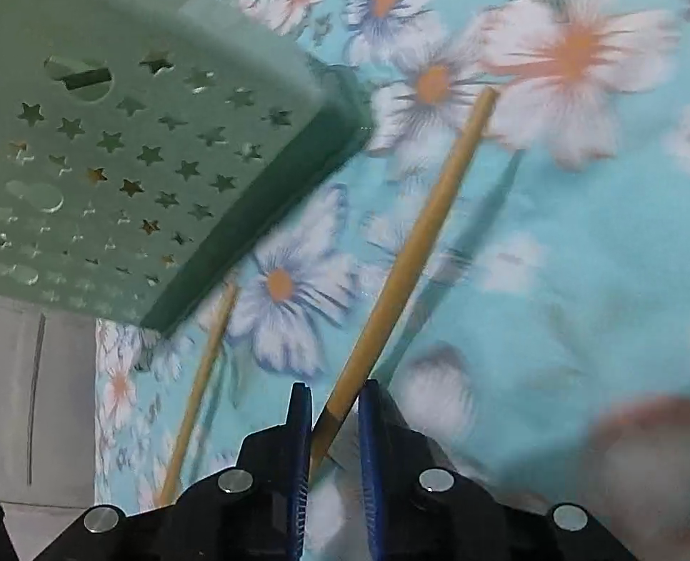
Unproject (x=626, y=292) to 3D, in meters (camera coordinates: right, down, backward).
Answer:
(0.060, 0.002, -0.080)

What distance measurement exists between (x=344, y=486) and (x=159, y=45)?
0.146m

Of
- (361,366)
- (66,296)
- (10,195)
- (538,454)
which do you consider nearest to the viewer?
(538,454)

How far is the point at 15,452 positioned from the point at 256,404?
1.578m

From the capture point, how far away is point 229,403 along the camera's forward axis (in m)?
0.178

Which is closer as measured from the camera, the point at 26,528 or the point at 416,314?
the point at 416,314

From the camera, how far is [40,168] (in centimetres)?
13.3

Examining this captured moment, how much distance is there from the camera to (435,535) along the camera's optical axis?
0.067 meters

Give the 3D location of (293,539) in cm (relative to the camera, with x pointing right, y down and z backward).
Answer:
(-0.9, 4.5, -6.7)

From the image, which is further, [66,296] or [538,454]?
[66,296]

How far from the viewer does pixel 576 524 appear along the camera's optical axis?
0.061 metres

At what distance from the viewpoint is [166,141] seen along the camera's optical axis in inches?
5.63

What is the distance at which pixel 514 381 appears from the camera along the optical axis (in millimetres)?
95

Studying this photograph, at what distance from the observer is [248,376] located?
6.78 inches

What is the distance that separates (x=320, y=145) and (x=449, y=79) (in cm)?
5.6

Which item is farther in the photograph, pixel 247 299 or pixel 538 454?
pixel 247 299

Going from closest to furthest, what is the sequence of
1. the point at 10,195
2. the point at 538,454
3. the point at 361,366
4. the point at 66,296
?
the point at 538,454
the point at 361,366
the point at 10,195
the point at 66,296

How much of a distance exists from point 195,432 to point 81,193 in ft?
0.399

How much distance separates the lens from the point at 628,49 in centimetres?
8.6

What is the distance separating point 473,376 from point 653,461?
0.049m

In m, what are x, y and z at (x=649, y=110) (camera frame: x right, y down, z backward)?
(0.073, -0.041, -0.081)

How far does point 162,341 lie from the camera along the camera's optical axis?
24.6cm
